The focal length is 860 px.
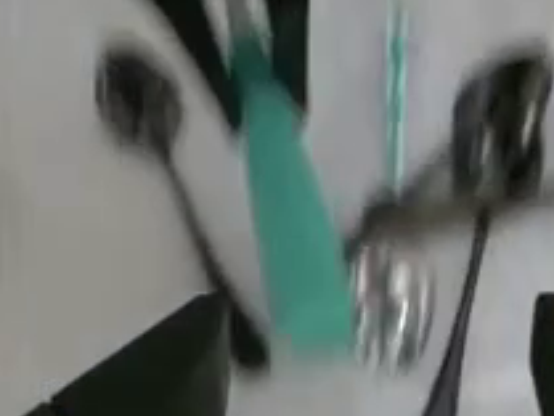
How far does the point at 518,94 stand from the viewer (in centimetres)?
38.7

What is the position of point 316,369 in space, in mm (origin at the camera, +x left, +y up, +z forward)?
(-17, -68, 367)

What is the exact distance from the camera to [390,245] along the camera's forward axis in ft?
1.241

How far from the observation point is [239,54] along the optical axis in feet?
0.821

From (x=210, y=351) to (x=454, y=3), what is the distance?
14.70 inches

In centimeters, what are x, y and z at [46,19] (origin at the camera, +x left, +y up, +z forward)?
(12.1, 9.9, 45.0)

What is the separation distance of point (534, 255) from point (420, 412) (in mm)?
85

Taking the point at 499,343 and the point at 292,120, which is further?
the point at 499,343

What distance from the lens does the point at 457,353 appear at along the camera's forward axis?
1.187 feet

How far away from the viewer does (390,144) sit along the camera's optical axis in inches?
15.66

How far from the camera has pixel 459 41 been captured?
42.1 cm

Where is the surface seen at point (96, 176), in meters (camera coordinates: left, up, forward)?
(0.086, 0.015, 0.412)

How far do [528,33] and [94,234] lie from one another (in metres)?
0.232

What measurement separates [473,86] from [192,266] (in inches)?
6.10

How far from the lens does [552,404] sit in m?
0.099

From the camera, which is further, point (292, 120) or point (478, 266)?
point (478, 266)

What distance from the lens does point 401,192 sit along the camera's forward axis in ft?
1.274

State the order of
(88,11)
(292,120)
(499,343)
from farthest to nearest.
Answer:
(88,11) → (499,343) → (292,120)

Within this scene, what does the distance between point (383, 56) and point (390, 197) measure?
7.8 cm

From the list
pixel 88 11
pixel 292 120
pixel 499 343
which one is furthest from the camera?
pixel 88 11

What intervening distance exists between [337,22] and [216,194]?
4.33 inches

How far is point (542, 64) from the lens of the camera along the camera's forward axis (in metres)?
0.392
